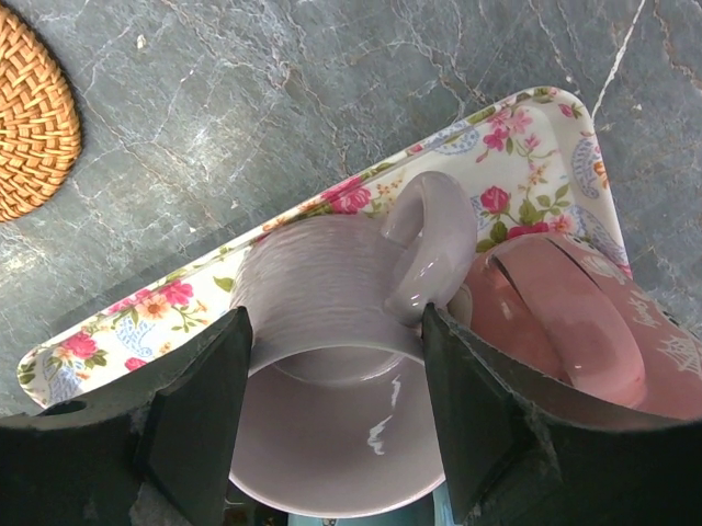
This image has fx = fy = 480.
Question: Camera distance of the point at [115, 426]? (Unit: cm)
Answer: 6.0 cm.

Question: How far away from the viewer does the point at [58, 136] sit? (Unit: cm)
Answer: 18.8 cm.

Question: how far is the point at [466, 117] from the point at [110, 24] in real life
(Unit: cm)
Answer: 13.9 cm.

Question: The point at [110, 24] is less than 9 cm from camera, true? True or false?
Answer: False.

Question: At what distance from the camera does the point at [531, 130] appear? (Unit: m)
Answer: 0.203 m.

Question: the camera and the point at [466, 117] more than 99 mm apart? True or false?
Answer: True.

